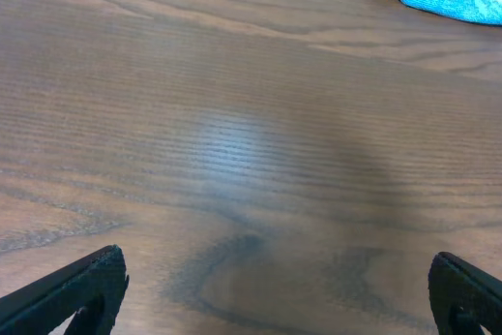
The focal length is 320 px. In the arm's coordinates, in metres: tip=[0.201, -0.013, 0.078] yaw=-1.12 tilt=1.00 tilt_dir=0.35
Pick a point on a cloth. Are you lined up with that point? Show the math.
Cloth: pixel (485, 5)
Going straight down, the gripper lands at: (249, 310)
Gap right in the picture ≈ 0.243 m
Gap up in the picture ≈ 0.308 m
Picture right, in the arm's axes = (cos(yaw), sin(yaw)) = (cos(-1.12), sin(-1.12)) = (0.436, -0.900)
Picture up, in the arm's axes = (-sin(yaw), cos(yaw)) = (0.900, 0.436)
Move = gap right × picture right + gap up × picture up = 0.243 × (0.436, -0.900) + 0.308 × (0.900, 0.436) = (0.383, -0.084) m
Goal = tip + move = (0.201, -0.013) + (0.383, -0.084) = (0.584, -0.097) m
Length of the move = √(0.383² + (-0.084)²) = 0.392 m
Lined up (within 0.02 m)? 0.392 ≥ 0.02, so no
